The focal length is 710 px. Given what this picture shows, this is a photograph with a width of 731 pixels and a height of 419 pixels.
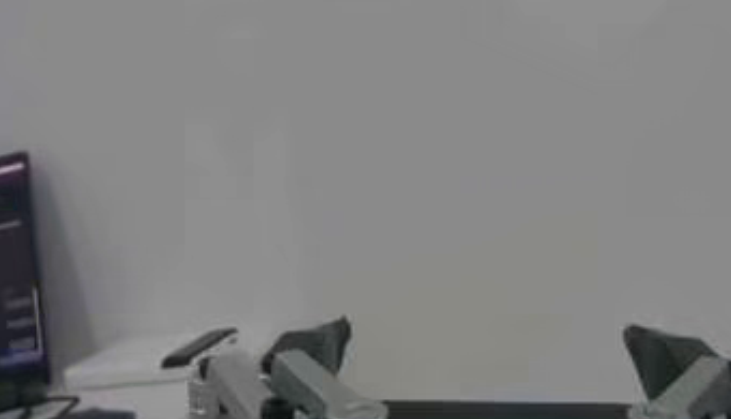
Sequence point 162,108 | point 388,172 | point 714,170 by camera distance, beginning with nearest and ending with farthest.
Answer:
point 714,170 < point 388,172 < point 162,108

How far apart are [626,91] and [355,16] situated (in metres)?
0.277

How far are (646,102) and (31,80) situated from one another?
67.2 centimetres

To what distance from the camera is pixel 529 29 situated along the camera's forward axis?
25.61 inches

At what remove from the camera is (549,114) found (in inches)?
25.86

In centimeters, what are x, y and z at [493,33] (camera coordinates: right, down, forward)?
(12.4, -17.0, 66.3)

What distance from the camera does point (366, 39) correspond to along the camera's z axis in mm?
707

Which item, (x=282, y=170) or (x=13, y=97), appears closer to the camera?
(x=282, y=170)

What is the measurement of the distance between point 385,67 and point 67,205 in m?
0.406

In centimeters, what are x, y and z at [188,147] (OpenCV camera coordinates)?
(-18.7, -6.9, 79.1)

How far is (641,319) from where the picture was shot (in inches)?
25.96

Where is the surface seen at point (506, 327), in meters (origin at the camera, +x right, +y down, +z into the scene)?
(0.142, 0.118, 0.705)

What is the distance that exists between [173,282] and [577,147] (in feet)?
1.525

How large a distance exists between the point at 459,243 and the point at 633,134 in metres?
0.201

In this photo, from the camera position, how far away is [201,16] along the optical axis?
76.4 cm

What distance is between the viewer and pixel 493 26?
66.2cm

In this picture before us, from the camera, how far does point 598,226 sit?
0.658 meters

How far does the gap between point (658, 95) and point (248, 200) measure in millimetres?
433

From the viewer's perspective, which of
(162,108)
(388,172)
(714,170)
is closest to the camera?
(714,170)

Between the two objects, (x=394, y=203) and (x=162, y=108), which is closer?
(x=394, y=203)

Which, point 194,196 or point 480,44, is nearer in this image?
point 480,44

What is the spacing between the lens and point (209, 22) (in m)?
0.762

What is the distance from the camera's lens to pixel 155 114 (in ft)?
2.619
